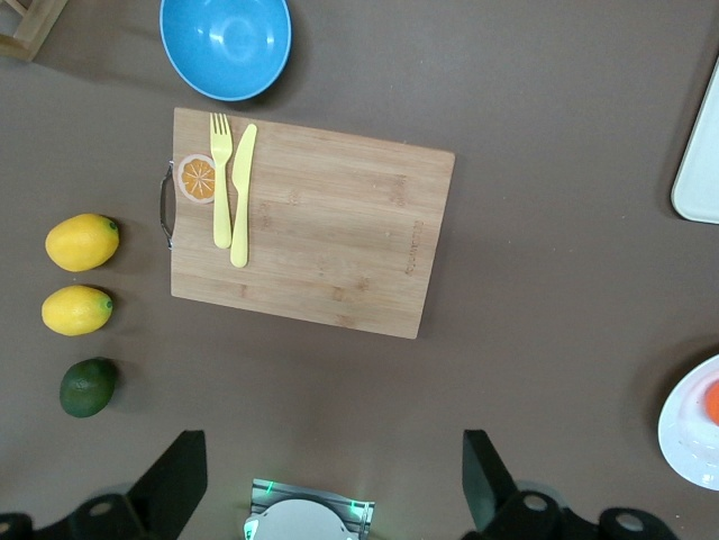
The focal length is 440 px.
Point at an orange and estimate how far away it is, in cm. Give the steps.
Pixel: (196, 171)
Edges: (196, 154), (196, 201)
Size in the image = 201 − 154 = 47 px
Actual size ≈ 5.6 cm
Distance from the camera = focal length × actual size / size in the image = 440 × 5.6 / 47 = 52.4 cm
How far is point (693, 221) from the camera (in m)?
0.506
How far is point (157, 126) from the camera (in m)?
0.519
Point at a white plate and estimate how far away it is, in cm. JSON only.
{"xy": [688, 432], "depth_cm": 58.7}
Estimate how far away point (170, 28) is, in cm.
44.3
